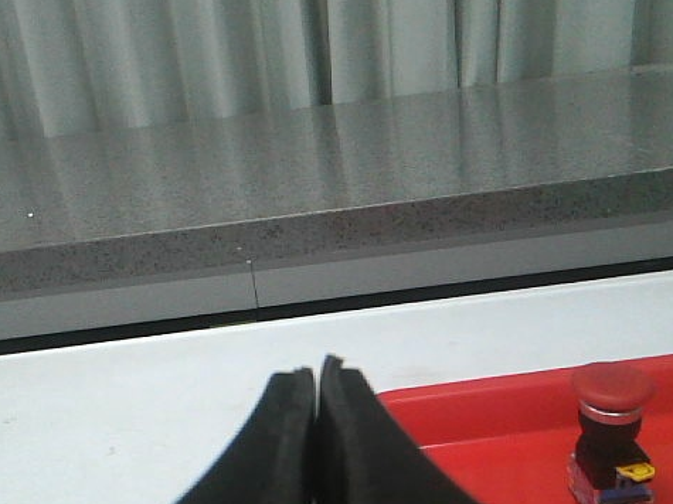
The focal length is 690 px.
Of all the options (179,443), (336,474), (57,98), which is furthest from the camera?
(57,98)

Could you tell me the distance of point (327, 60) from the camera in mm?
1196

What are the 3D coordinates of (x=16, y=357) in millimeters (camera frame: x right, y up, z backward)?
(-288, -95, -620)

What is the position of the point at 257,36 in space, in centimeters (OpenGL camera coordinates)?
(-13.4, 36.5, -117.6)

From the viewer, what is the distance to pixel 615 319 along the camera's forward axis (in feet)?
1.891

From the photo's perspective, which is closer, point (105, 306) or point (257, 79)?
point (105, 306)

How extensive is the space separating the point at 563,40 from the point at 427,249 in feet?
2.520

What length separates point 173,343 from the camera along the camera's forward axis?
0.615 metres

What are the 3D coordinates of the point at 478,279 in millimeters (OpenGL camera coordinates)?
(132, -26, -651)

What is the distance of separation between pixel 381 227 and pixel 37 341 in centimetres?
33.6

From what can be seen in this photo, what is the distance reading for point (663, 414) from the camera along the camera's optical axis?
1.444 ft

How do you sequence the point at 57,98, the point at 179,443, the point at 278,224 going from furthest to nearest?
the point at 57,98 → the point at 278,224 → the point at 179,443

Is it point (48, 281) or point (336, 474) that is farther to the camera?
point (48, 281)

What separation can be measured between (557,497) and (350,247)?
296 mm

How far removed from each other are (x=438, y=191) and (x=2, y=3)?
2.830ft

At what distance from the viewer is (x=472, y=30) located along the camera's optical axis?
3.938 ft

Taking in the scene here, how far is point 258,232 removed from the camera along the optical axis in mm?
611

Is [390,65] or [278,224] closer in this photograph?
[278,224]

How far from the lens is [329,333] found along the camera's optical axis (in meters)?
0.603

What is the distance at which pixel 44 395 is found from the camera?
1.812 feet

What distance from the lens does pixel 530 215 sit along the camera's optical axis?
0.624 meters

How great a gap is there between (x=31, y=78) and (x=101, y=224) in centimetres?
62.0

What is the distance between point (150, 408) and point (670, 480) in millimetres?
348
